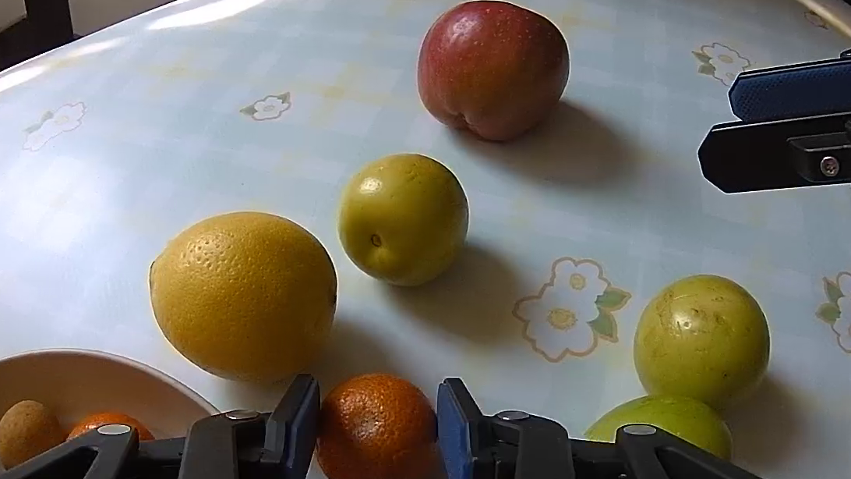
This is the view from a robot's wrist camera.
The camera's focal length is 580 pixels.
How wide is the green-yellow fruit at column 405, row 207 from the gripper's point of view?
0.045 m.

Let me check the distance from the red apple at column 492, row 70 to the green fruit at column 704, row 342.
0.135 m.

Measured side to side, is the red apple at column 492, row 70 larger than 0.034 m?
Yes.

